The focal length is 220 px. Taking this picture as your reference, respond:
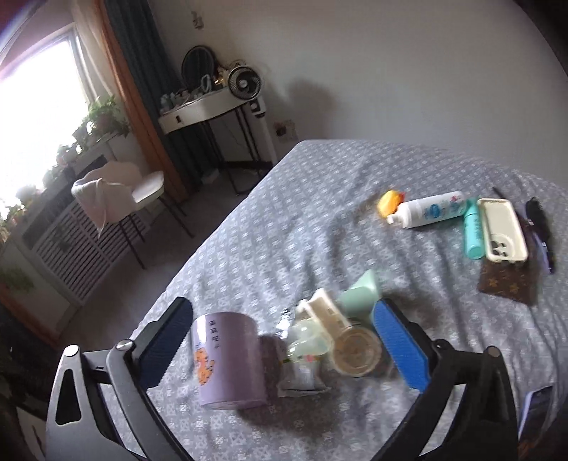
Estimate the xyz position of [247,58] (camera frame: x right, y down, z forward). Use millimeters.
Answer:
(-194, -1055, 985)

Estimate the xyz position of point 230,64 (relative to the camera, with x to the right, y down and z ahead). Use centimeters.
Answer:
(-30.8, -106.7, 103.2)

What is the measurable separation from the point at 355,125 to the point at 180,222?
1065 millimetres

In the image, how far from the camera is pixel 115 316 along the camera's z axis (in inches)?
33.07

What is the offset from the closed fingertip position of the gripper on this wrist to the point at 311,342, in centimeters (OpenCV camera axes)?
(2.9, 6.3, 5.1)

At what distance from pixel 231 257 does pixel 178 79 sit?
62.66 inches

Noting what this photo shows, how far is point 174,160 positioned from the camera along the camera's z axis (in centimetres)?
127.1

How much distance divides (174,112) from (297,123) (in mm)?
736

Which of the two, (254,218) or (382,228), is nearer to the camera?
(382,228)

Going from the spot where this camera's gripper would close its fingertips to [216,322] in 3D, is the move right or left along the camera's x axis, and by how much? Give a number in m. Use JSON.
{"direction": "left", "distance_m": 0.060}

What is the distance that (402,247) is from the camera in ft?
0.863

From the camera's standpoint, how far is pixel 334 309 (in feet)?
0.655

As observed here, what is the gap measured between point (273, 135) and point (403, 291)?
4.023 feet

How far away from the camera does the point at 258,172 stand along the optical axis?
4.654 ft

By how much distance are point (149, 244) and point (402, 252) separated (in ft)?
4.432

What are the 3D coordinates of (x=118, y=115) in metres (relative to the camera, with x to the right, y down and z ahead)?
(-1.016, -0.750, 0.934)

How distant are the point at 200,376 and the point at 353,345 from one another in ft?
0.460

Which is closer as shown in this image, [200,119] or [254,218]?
[254,218]

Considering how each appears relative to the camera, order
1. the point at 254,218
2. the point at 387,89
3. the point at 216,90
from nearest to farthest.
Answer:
the point at 254,218
the point at 387,89
the point at 216,90

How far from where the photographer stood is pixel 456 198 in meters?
0.249

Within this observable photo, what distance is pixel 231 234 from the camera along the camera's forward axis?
390 mm

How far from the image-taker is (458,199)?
0.248 m

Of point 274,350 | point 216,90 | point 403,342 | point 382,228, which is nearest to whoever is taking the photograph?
point 403,342

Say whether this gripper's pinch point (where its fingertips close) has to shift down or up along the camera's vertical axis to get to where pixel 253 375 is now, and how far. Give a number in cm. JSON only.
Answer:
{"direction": "down", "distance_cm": 9.0}

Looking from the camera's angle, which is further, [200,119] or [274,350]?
[200,119]

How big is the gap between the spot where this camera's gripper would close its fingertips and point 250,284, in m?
0.174

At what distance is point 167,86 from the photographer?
1.139 m
